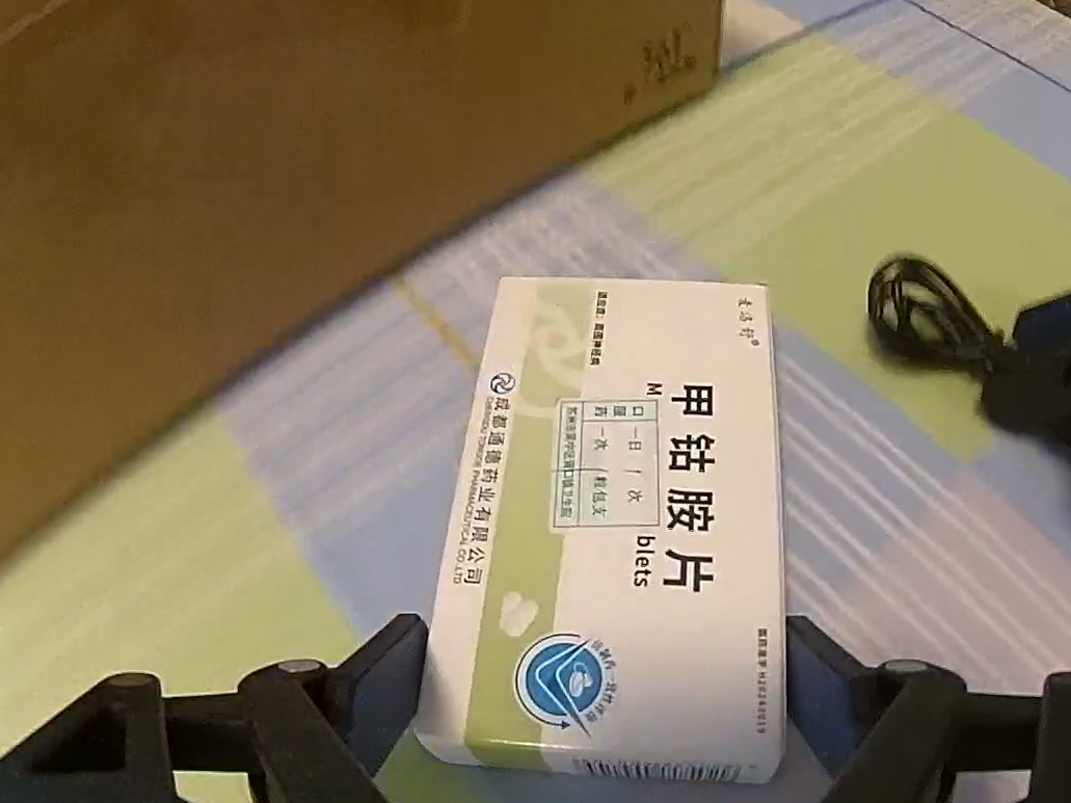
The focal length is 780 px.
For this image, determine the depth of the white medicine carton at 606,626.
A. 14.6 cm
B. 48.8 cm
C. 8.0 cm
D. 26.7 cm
A
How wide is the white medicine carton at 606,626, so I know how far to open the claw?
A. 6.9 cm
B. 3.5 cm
A
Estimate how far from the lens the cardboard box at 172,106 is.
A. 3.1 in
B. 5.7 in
B
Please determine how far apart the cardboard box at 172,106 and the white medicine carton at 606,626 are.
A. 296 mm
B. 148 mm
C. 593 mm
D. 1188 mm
B
